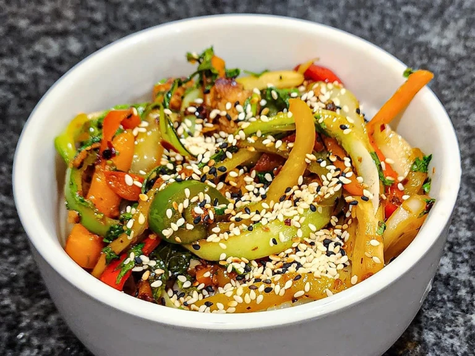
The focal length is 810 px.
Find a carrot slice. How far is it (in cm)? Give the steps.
Position in the image: (400, 99)
Edge pixels: (368, 133), (428, 70)
Span in the image = sqrt((428 - 368)^2 + (133 - 70)^2) = 87 px
Real span: about 2.6 cm
Depth = focal length * real span / span in the image = 810 * 2.6 / 87 = 24.2 cm
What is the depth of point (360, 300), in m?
0.19
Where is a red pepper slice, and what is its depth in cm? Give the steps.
Position in the image: (115, 263)
Edge pixels: (104, 282), (158, 237)
Span in the image = sqrt((158 - 104)^2 + (282 - 237)^2) = 70 px
Real span: about 2.0 cm
Depth = focal length * real span / span in the image = 810 * 2.0 / 70 = 23.1 cm
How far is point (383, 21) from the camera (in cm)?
34.6
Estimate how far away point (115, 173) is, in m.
0.23
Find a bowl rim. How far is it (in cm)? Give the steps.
Position in the image: (229, 319)
Edge pixels: (18, 205), (454, 199)
Span in the image = sqrt((454 - 18)^2 + (205 - 199)^2) = 436 px
Real span: about 11.0 cm
Depth = focal length * real span / span in the image = 810 * 11.0 / 436 = 20.4 cm
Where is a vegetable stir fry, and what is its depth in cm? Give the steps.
Position in the image: (243, 190)
Edge pixels: (67, 202), (429, 177)
Span in the image = sqrt((429 - 67)^2 + (202 - 177)^2) = 363 px
Real span: about 10.3 cm
Depth = focal length * real span / span in the image = 810 * 10.3 / 363 = 23.0 cm
